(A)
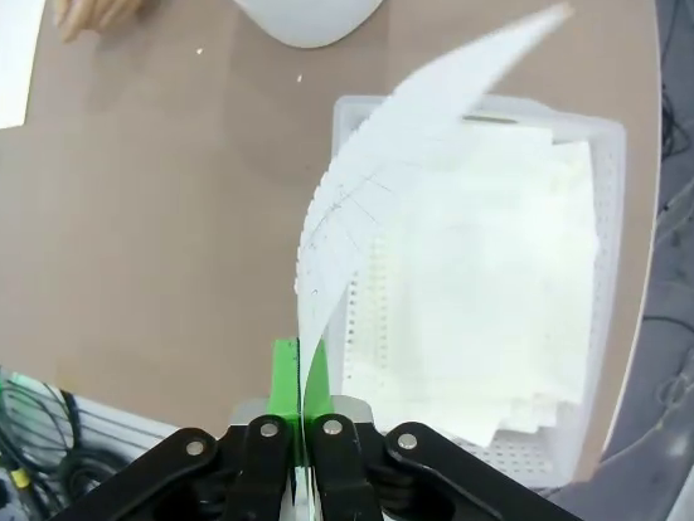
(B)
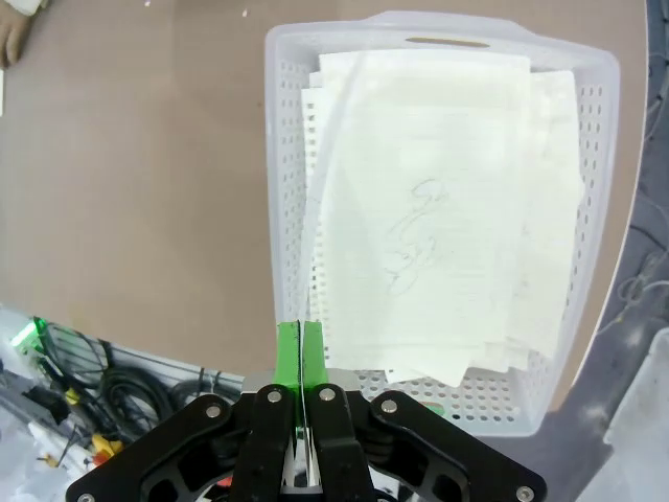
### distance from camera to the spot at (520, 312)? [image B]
~0.270 m

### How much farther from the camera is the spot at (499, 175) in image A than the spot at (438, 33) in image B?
0.149 m

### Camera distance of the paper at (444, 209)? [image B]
~0.255 m

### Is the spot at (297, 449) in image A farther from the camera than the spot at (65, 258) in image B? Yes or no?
No

